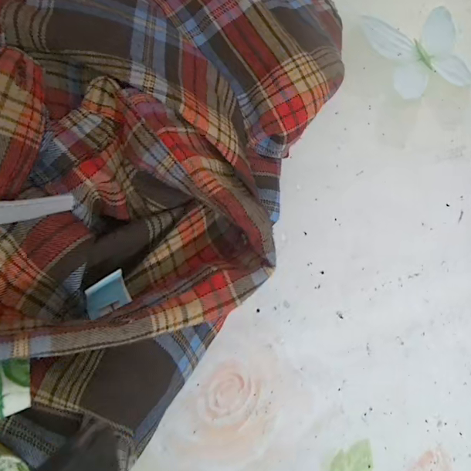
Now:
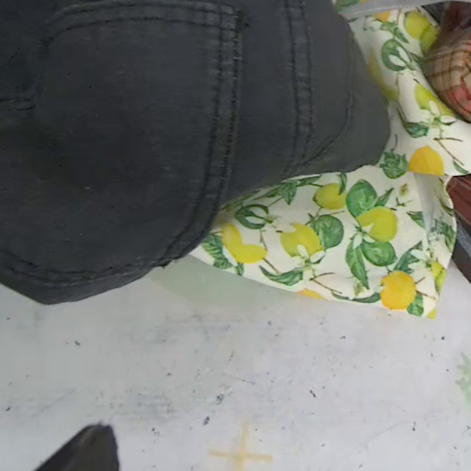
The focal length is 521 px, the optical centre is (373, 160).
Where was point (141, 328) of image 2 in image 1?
out of view
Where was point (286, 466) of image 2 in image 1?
out of view
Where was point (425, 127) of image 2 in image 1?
out of view
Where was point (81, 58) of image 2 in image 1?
out of view
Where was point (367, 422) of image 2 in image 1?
out of view
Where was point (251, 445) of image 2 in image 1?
out of view
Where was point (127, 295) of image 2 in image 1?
out of view
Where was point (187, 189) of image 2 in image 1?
out of view
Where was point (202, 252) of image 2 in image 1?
out of view
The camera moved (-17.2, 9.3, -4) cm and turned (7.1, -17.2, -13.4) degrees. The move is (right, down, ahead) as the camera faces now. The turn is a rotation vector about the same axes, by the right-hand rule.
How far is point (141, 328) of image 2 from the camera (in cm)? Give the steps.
In image 1: out of view, so can't triangulate
Depth by eye ≈ 28.7 cm
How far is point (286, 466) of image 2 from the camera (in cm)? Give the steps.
In image 1: out of view, so can't triangulate
Depth by eye ≈ 27.8 cm
